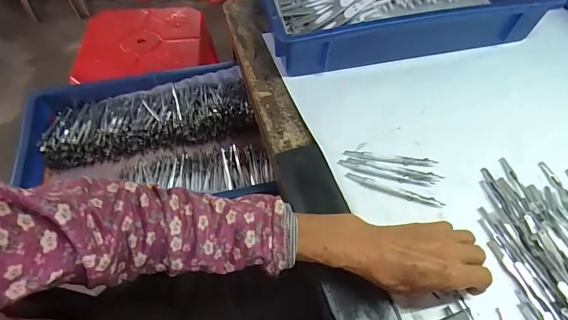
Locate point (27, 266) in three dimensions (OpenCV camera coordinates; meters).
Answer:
(-0.162, 0.067, 0.213)

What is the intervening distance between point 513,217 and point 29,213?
428 mm

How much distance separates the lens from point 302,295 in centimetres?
39.2

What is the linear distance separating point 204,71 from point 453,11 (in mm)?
444

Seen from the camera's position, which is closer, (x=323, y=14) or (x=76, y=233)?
(x=76, y=233)

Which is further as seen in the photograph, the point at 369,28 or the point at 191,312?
the point at 369,28

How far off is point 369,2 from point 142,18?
0.81 meters

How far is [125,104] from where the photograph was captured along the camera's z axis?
2.180 ft

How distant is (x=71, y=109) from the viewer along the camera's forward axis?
0.65 m

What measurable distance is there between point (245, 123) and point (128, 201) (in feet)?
1.21

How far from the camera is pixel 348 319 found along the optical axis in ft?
0.98

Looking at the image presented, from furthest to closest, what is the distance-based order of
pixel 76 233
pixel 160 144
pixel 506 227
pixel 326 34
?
1. pixel 160 144
2. pixel 326 34
3. pixel 506 227
4. pixel 76 233

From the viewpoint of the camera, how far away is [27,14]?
2.06 meters

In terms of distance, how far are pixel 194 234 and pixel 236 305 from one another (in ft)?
0.51

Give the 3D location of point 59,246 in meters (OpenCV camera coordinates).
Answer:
(-0.150, 0.058, 0.226)

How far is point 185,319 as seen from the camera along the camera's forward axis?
37.1 cm

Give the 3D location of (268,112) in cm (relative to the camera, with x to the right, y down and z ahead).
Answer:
(-2.1, -6.4, 45.2)

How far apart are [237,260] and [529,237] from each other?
0.29 metres

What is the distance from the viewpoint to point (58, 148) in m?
0.59

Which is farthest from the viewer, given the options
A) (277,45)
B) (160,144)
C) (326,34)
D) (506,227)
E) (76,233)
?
(160,144)

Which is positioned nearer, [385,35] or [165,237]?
[165,237]

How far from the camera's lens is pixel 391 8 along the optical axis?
1.880 ft

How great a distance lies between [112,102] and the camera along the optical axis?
0.66 meters
